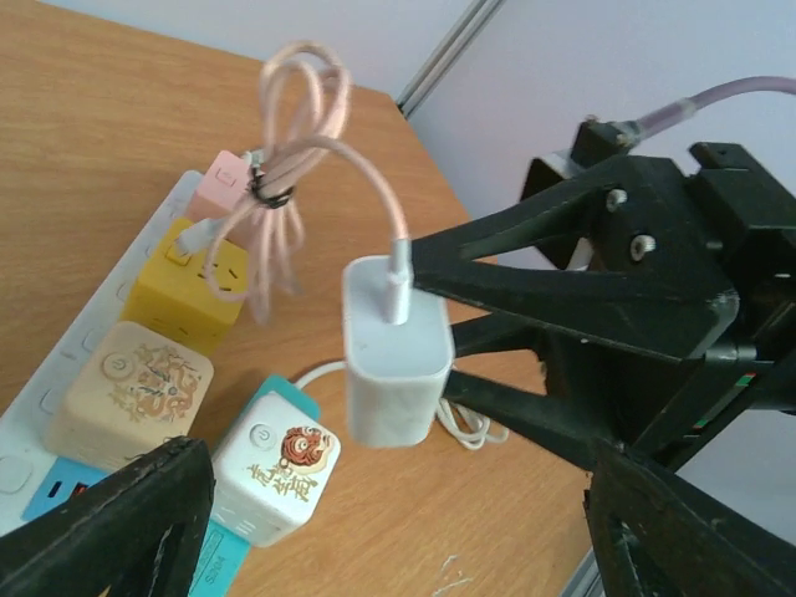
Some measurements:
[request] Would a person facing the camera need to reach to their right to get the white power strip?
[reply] Yes
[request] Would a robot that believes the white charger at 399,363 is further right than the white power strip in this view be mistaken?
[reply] No
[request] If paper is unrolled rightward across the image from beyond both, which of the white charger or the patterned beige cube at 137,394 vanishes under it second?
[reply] The white charger
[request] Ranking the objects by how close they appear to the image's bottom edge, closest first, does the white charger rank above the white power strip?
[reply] No
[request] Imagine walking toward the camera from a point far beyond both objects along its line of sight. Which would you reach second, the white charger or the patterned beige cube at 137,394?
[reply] The white charger
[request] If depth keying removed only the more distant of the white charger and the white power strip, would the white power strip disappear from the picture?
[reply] Yes
